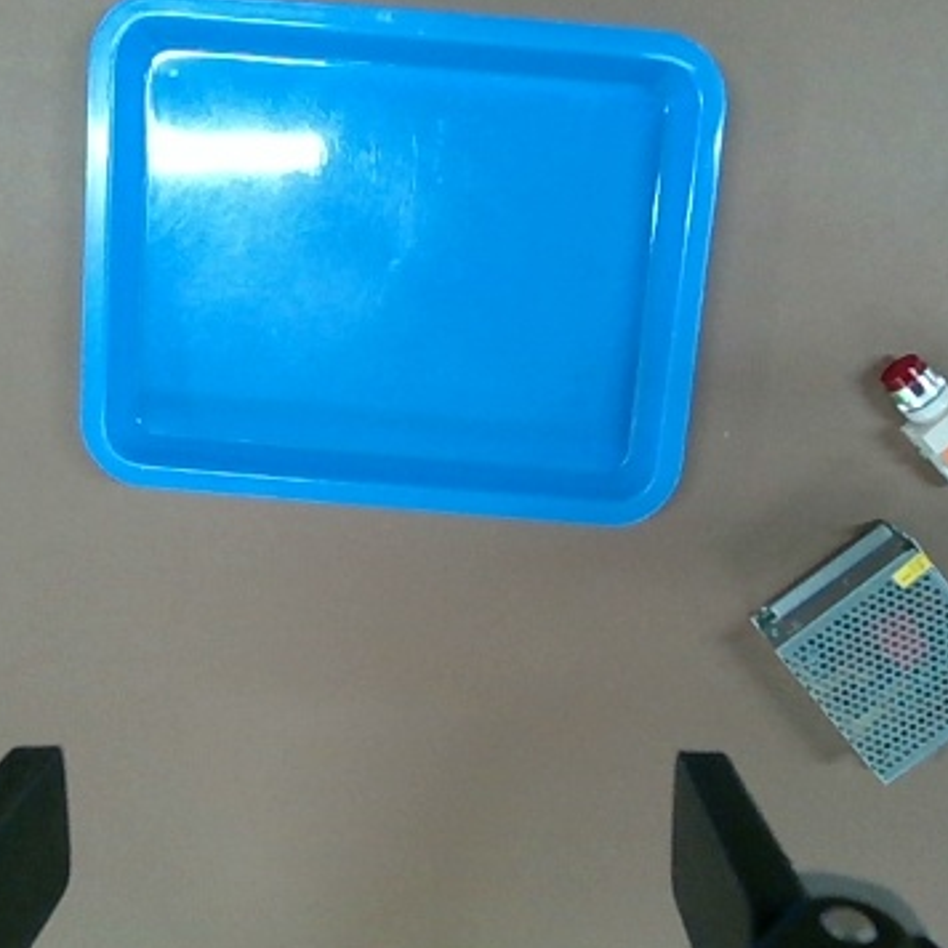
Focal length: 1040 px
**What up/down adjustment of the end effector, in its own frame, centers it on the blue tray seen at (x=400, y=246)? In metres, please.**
up 0.122 m

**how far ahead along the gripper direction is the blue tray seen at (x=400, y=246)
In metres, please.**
about 0.426 m

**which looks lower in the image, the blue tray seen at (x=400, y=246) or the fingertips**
the fingertips

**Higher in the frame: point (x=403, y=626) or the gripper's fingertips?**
point (x=403, y=626)

